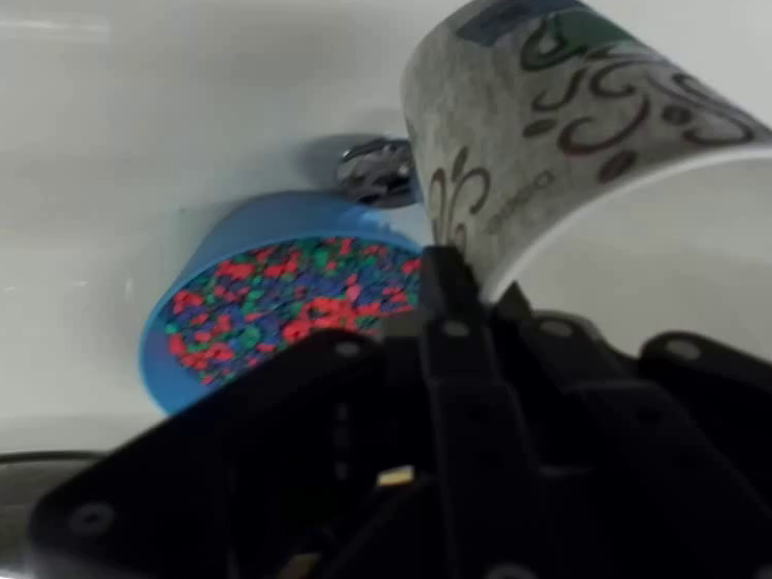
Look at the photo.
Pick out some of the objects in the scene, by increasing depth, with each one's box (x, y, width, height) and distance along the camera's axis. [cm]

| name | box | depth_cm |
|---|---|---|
| blue cup | [139, 192, 281, 221] | 37.0 |
| shiny metal object | [335, 137, 83, 71] | 38.5 |

